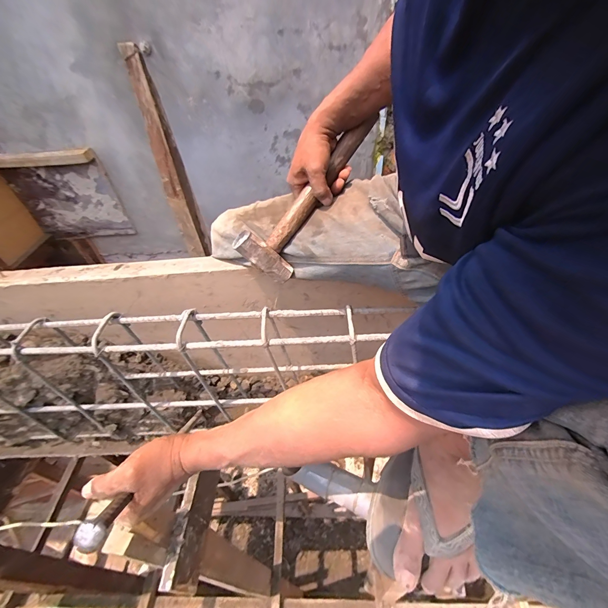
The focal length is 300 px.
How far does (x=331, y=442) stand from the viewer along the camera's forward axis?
10.07 inches

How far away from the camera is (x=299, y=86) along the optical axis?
106.0cm

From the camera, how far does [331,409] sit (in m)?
0.262

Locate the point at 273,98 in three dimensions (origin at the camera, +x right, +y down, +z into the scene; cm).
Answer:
(-11.1, -74.3, 109.0)

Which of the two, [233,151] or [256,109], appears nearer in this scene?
[256,109]

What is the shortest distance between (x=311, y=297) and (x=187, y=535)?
0.555m

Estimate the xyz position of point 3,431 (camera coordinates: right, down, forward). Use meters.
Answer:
(-0.694, 0.293, 0.697)

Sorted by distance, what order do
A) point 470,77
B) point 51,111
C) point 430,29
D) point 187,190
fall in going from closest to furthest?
point 470,77
point 430,29
point 187,190
point 51,111

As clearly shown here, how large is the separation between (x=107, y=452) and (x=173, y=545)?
282 mm

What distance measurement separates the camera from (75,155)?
3.681 ft

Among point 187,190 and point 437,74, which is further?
point 187,190

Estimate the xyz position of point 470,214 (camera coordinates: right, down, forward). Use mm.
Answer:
(94, -50, 170)

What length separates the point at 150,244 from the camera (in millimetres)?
1481

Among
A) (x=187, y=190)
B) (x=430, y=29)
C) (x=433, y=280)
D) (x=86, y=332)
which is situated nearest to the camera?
(x=430, y=29)

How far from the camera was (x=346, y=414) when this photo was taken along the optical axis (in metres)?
0.252

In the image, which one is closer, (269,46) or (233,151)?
(269,46)

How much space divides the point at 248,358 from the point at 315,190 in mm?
447

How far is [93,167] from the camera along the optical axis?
1230 mm

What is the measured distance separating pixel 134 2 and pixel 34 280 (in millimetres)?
890

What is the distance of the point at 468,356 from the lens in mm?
150

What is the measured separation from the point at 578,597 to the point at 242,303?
556 millimetres

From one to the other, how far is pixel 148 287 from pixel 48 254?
137.1 cm

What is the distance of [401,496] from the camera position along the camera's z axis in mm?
363
